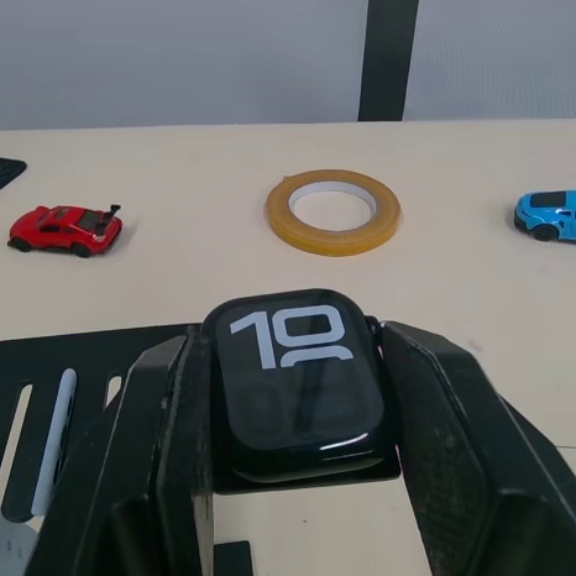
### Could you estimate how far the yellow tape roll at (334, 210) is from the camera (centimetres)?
44.2

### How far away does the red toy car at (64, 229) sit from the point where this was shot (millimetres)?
418

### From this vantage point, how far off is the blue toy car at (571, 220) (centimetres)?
37.7

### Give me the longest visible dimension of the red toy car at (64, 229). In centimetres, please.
9.9

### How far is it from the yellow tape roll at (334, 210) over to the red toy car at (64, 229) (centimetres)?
23.7

